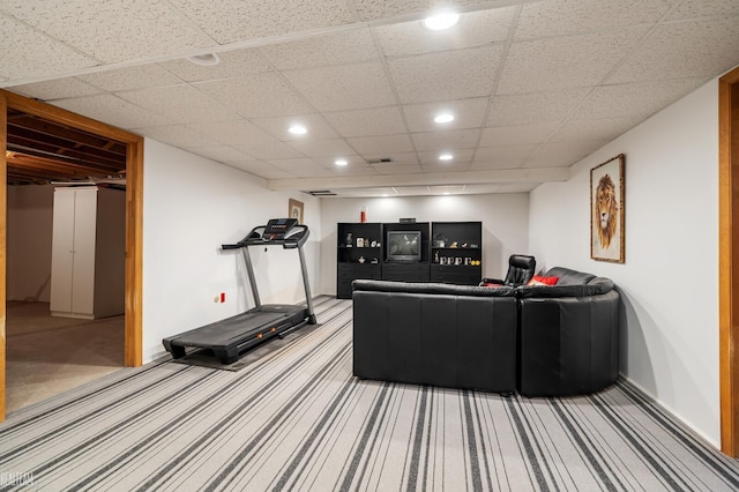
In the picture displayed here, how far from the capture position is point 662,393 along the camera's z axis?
99.2 inches

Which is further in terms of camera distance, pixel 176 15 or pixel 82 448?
pixel 82 448

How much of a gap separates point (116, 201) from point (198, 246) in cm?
301

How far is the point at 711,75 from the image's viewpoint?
204 centimetres

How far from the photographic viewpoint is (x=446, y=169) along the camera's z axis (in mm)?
4883

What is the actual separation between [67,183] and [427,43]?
791 centimetres

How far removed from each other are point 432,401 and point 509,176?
143 inches

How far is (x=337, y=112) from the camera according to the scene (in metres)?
2.76

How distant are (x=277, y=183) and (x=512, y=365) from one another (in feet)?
15.2

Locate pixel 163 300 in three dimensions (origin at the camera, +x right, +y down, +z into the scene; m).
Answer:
(-2.35, 0.63, 3.56)

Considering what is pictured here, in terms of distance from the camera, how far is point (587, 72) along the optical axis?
6.71ft

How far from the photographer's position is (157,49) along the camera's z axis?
5.32ft

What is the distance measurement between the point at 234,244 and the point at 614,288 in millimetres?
4747

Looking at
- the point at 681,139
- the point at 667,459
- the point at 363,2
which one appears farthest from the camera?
the point at 681,139

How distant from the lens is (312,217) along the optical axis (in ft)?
24.7

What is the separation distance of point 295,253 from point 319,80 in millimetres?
4814

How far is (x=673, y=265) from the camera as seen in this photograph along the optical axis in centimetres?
242

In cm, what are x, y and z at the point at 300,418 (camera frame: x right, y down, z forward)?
(-51, 128, 231)

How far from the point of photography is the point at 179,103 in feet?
8.38

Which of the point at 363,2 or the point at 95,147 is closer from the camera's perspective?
the point at 363,2

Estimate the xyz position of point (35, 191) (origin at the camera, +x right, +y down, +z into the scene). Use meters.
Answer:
(-7.20, -1.18, 6.73)

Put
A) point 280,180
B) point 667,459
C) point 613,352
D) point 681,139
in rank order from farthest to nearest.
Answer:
point 280,180
point 613,352
point 681,139
point 667,459

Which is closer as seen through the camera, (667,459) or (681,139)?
(667,459)
